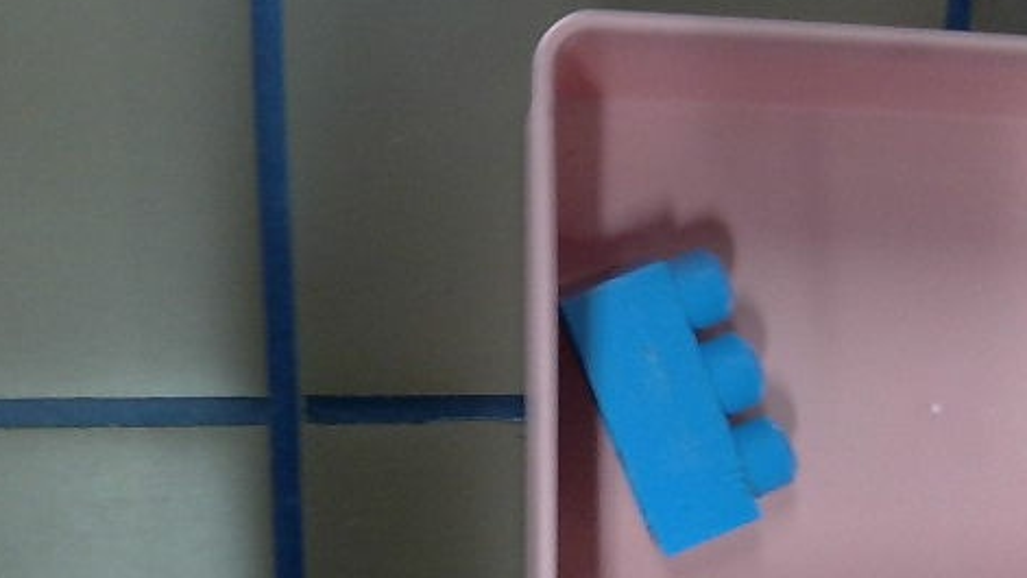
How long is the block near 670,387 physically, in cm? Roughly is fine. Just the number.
9
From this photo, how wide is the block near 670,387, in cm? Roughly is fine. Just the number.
6
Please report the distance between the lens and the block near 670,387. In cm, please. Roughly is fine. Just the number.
33
